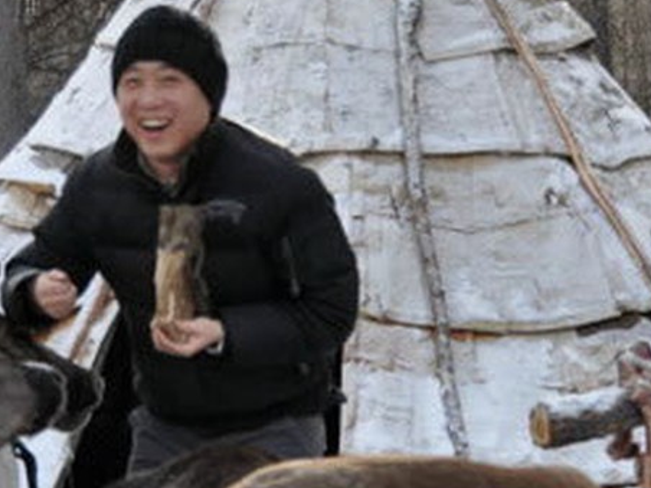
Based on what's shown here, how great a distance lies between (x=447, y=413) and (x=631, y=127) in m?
2.31

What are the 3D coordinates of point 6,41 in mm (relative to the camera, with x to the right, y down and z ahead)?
(-2528, -1605, 12709)

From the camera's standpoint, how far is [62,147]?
8.48m

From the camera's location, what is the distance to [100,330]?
706cm

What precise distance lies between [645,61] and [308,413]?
83.8 ft

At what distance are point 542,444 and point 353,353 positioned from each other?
2.65m

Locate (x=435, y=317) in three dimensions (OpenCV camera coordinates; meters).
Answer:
(0.52, 0.35, 7.64)

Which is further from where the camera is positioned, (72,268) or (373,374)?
(373,374)

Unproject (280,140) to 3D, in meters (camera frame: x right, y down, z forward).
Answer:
(-0.23, -0.51, 8.01)

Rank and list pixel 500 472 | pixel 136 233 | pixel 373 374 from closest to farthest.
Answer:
pixel 500 472 → pixel 136 233 → pixel 373 374

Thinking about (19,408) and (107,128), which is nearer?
(19,408)

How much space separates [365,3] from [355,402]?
2.39 m

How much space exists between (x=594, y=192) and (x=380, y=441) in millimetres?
1818

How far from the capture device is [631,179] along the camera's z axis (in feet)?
28.3

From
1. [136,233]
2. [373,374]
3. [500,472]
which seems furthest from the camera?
[373,374]

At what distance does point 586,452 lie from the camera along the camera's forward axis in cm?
769

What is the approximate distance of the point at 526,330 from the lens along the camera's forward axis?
773 centimetres

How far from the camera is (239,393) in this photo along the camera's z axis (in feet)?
14.3

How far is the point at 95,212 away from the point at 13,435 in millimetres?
659

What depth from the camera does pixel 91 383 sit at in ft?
14.9

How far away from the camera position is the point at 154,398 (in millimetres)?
4506

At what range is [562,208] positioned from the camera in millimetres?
8093

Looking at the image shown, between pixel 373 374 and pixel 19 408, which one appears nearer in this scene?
pixel 19 408
